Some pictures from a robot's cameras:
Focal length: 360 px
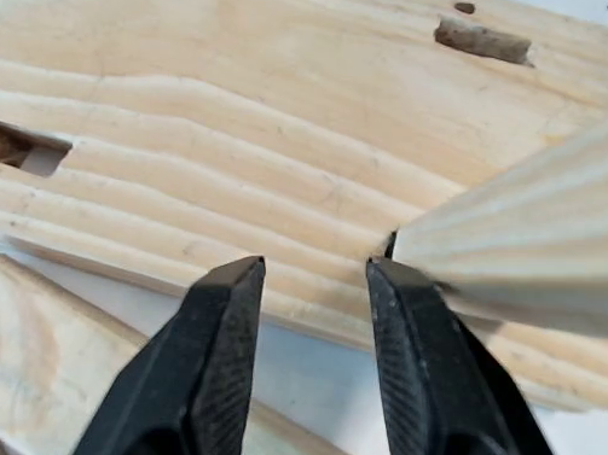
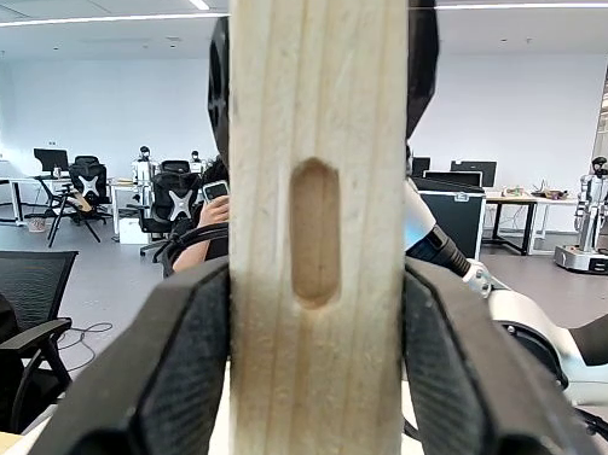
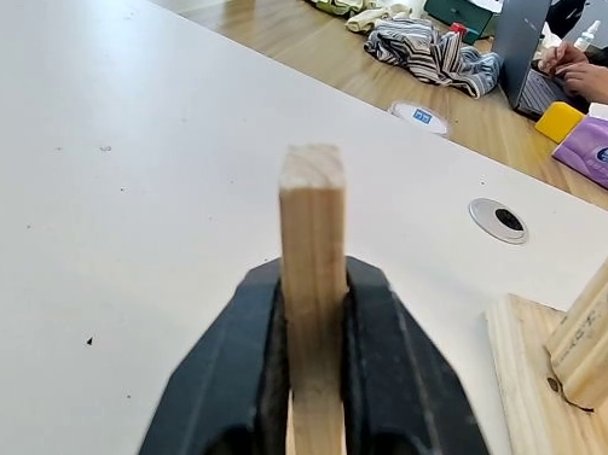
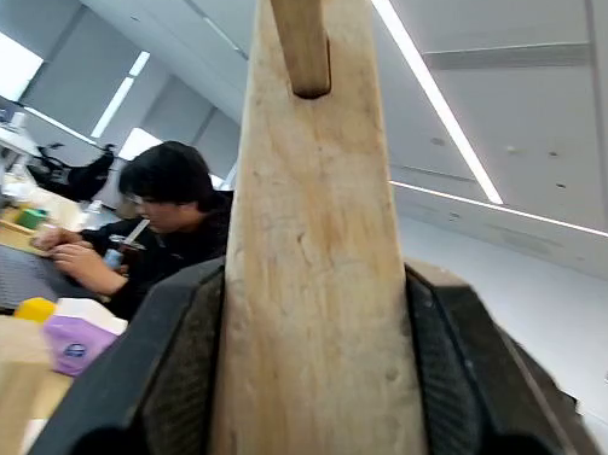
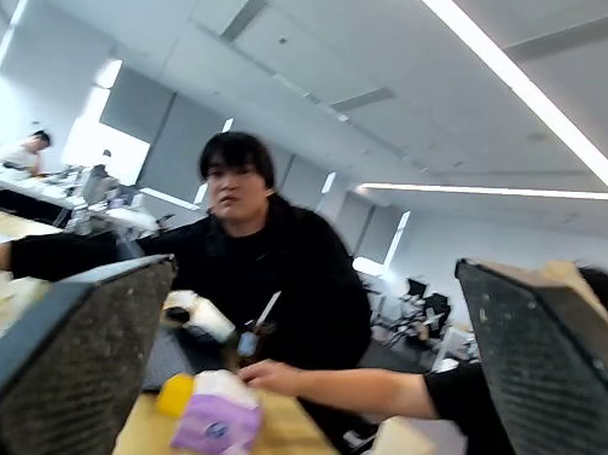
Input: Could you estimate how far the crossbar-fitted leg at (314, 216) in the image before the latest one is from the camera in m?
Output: 0.091
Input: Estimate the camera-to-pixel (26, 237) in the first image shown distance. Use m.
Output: 0.113
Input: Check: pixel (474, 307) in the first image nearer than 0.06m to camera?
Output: no
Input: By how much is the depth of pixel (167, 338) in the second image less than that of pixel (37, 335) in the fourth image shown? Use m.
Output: 0.130
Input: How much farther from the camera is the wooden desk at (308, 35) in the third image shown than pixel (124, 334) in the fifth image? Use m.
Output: 0.510
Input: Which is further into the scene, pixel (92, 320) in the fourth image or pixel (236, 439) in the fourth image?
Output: pixel (92, 320) in the fourth image
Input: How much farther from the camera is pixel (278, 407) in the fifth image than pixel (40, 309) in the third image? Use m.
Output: 0.609
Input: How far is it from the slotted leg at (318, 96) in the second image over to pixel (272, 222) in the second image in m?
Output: 0.030
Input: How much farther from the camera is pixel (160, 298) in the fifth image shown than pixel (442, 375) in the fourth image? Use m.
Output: 0.023
